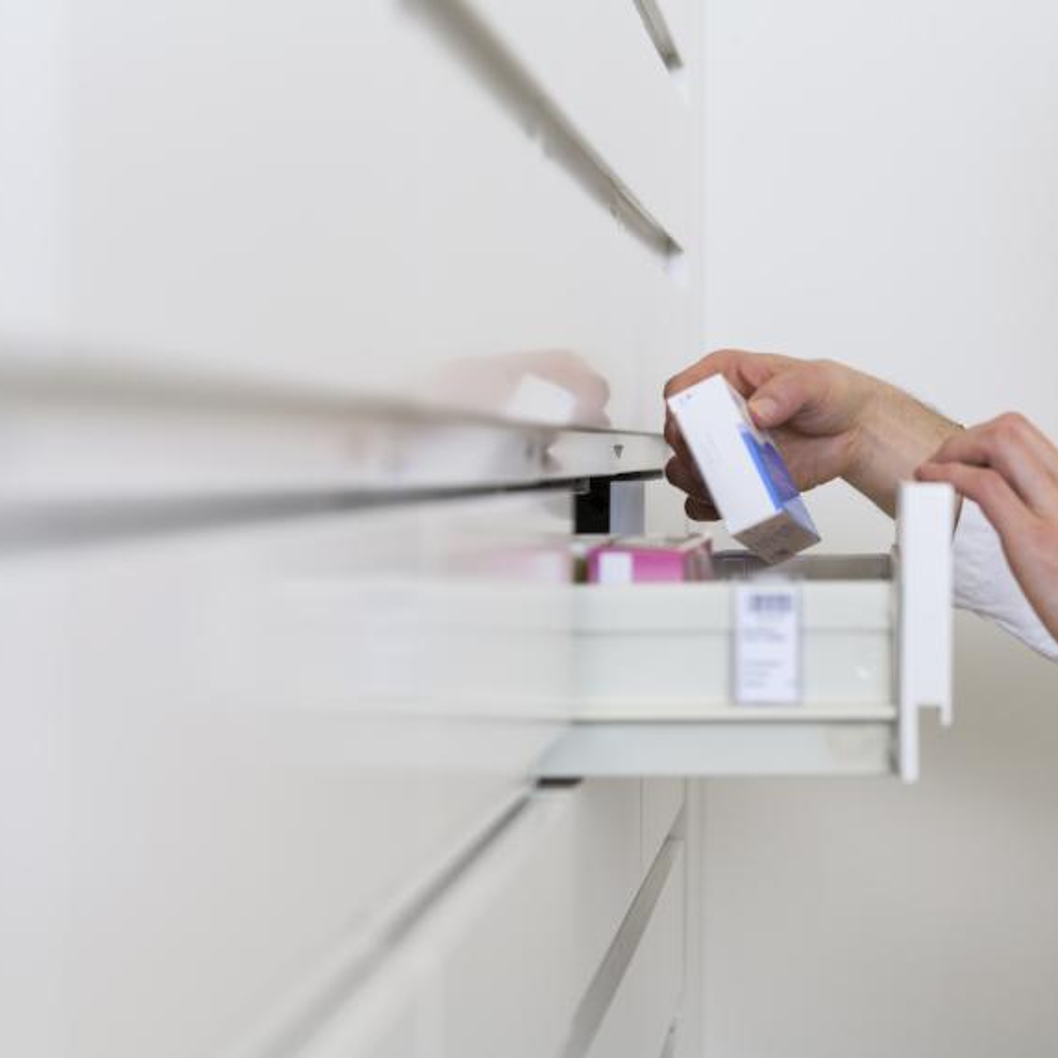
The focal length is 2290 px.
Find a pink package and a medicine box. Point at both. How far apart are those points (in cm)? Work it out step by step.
Pink package: pixel (650, 561), depth ≈ 113.9 cm
Medicine box: pixel (742, 470), depth ≈ 118.8 cm
Difference in the image plane ≈ 6.7 cm
Depth difference = 118.8 - 113.9 = 4.9 cm
Straight-line distance = sqrt(difference in the image plane^2 + depth difference^2) = sqrt(6.7^2 + 4.9^2) = 8.3 cm
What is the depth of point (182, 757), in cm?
71.9
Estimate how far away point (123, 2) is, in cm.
68.7
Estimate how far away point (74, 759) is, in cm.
67.1
